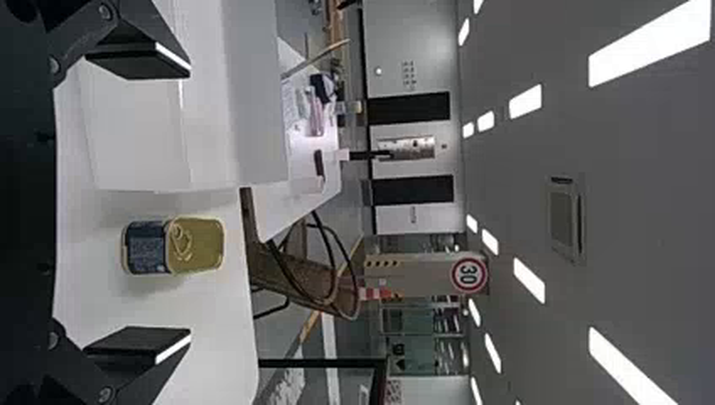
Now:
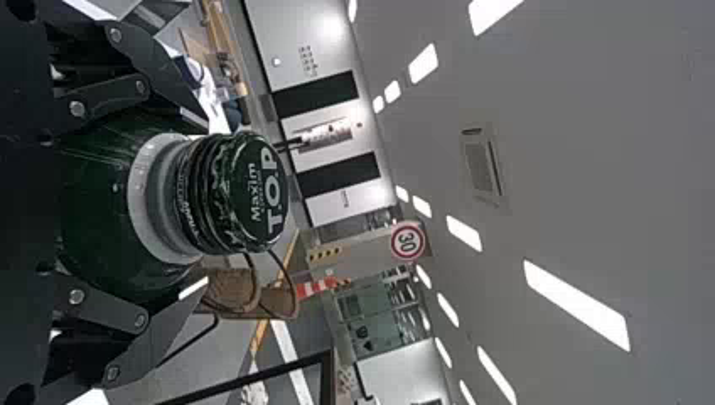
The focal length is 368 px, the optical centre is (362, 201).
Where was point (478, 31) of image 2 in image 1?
[593, 82]
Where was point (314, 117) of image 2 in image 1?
[402, 129]
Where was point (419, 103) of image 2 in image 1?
[510, 139]
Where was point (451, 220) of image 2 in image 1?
[517, 263]
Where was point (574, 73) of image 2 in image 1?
[695, 148]
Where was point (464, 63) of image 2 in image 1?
[570, 111]
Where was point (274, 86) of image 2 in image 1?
[370, 93]
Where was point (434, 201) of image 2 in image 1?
[503, 240]
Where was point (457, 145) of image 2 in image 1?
[542, 191]
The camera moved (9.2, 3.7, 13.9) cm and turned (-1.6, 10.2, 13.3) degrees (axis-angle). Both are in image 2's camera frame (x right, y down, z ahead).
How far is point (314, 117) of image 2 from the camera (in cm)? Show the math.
Match in image 1: (402, 129)
Lens distortion: small
With the camera's turn undone = (402, 129) rotated by (1.6, -10.2, -13.3) degrees = (318, 119)
Parallax in x = 318 − 314 = 4 px, too small to triangulate
Depth ≈ 944.6 cm
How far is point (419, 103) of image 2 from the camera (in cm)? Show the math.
Match in image 1: (510, 139)
Lens distortion: small
With the camera's turn undone = (510, 139) rotated by (1.6, -10.2, -13.3) degrees = (421, 108)
Parallax in y = 108 − 103 = 5 px, too small to triangulate
Depth ≈ 575.8 cm
